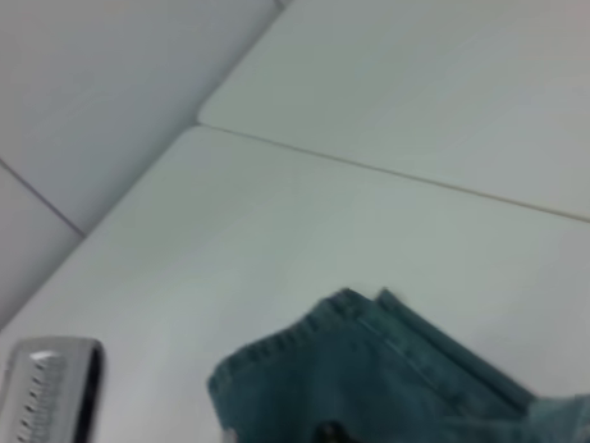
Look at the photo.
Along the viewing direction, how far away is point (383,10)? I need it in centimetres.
It's 87.7 centimetres away.
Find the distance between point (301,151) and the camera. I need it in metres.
Depth: 0.787 metres.
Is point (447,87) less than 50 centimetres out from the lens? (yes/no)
No
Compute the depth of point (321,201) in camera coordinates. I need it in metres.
Point (321,201) sits about 0.718 metres away.
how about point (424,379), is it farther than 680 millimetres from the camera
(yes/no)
No
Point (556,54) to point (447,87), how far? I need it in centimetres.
It comes to 9.8 centimetres.
